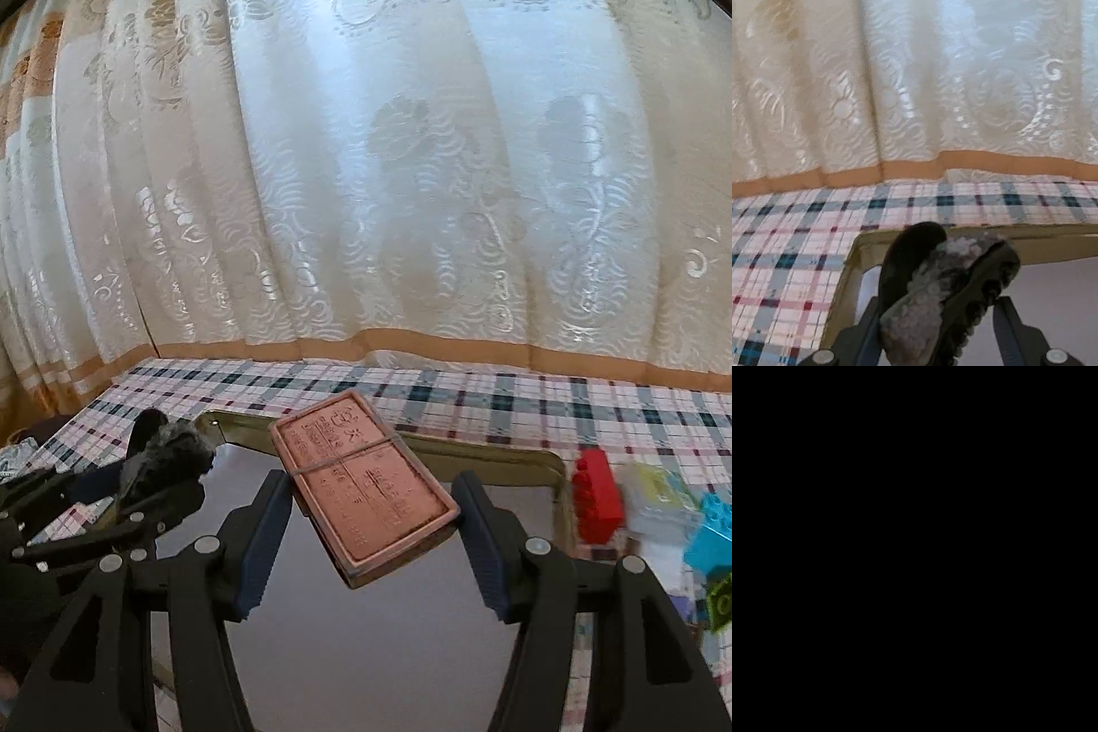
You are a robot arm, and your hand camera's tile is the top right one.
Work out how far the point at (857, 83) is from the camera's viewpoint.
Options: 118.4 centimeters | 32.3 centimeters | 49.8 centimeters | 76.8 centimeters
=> 32.3 centimeters
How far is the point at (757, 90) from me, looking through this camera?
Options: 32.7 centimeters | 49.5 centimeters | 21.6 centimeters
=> 32.7 centimeters
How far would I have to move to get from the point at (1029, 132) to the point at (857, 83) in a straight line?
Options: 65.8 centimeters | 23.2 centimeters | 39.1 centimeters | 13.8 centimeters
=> 23.2 centimeters
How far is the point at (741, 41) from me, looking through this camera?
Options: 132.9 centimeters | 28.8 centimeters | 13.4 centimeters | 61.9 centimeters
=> 28.8 centimeters
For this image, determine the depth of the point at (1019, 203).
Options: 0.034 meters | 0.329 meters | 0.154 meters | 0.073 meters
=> 0.329 meters
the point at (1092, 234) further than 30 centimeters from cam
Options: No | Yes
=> No
